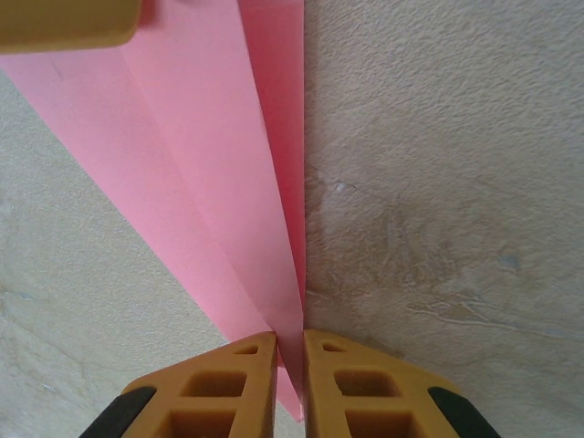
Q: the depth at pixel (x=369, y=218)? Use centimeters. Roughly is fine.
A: Roughly 8 cm.
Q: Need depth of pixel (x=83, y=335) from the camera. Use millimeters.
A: Roughly 133 mm.
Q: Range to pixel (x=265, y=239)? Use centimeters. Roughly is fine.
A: Roughly 9 cm.
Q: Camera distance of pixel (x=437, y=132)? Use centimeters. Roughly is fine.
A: Roughly 7 cm.
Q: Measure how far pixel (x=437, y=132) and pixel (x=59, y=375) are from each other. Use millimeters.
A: Roughly 171 mm.
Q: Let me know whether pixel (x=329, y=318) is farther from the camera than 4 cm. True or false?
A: True.
